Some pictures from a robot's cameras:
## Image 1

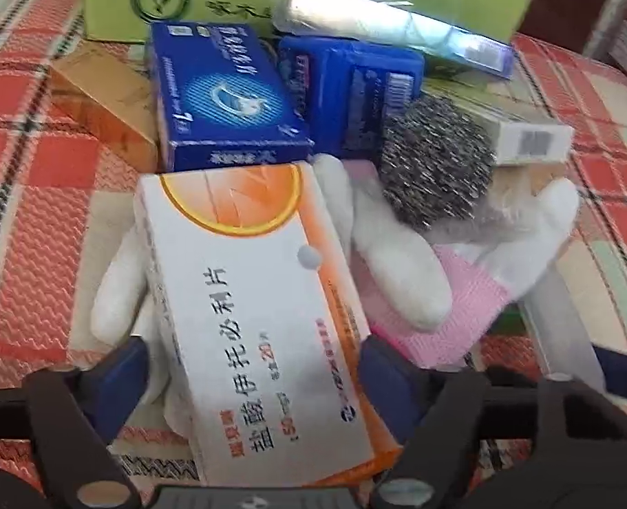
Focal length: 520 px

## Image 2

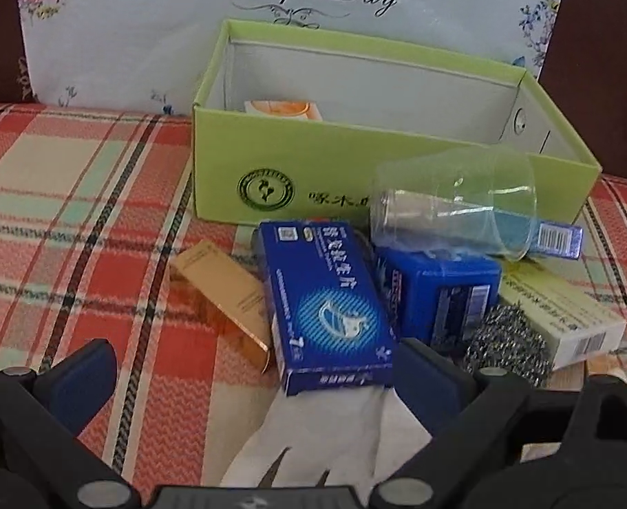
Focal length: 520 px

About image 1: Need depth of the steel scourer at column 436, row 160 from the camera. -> The camera sees the steel scourer at column 436, row 160 at a depth of 192 mm.
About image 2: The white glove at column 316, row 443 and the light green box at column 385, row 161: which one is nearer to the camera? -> Between the white glove at column 316, row 443 and the light green box at column 385, row 161, the one closer to the camera is the white glove.
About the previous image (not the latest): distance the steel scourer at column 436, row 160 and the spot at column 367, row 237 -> A straight line from the steel scourer at column 436, row 160 to the spot at column 367, row 237 would be 40 mm long.
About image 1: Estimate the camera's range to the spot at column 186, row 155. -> The spot at column 186, row 155 has a depth from the camera of 181 mm.
